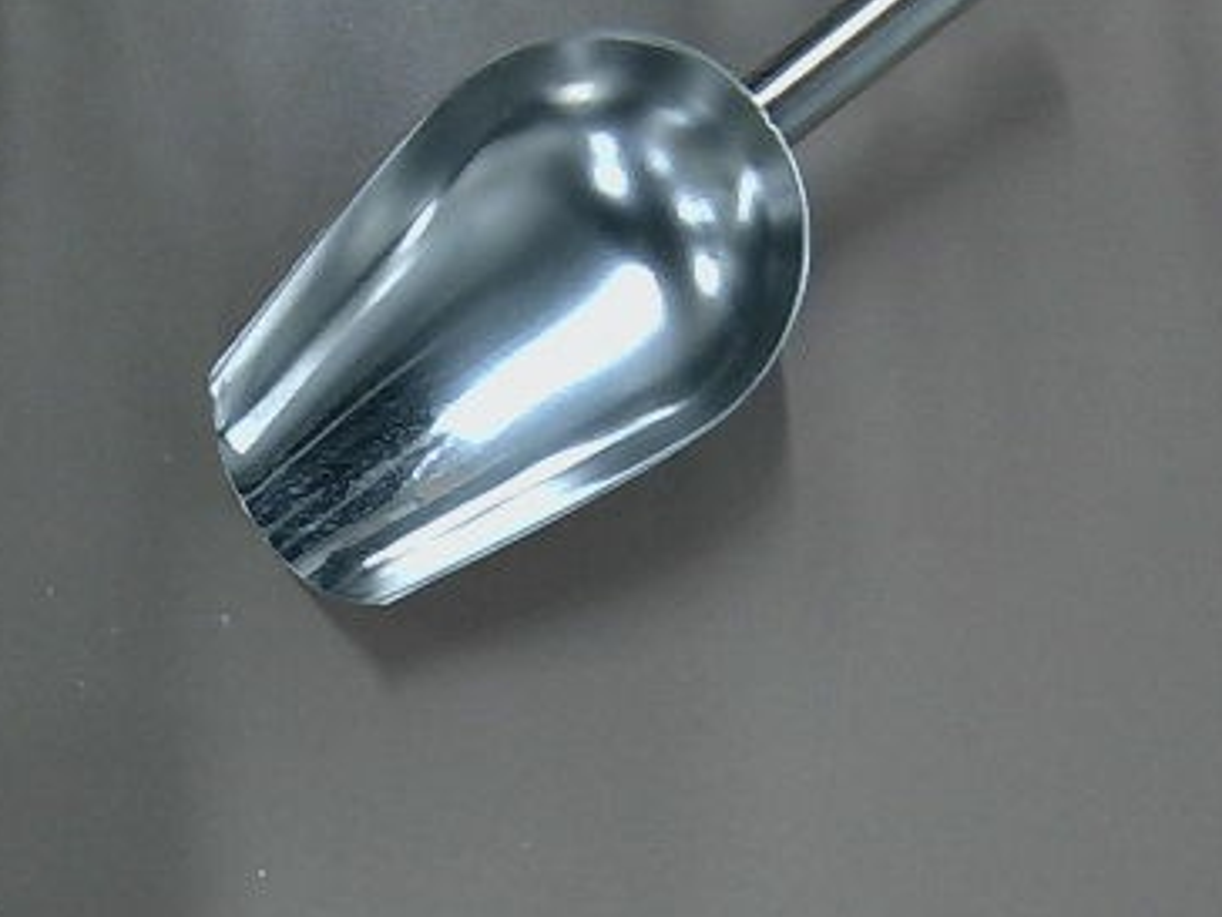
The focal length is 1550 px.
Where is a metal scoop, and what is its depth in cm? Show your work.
Location: (525, 314)
Edge pixels: (516, 50), (800, 311)
Size in the image = √((800 − 516)² + (311 − 50)²) = 386 px
Physical size ≈ 8.8 cm
Distance = focal length × physical size ÷ size in the image = 1550 × 8.8 ÷ 386 = 35.3 cm
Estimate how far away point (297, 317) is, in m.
0.366
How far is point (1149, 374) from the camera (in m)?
0.380
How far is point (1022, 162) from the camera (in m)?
0.384
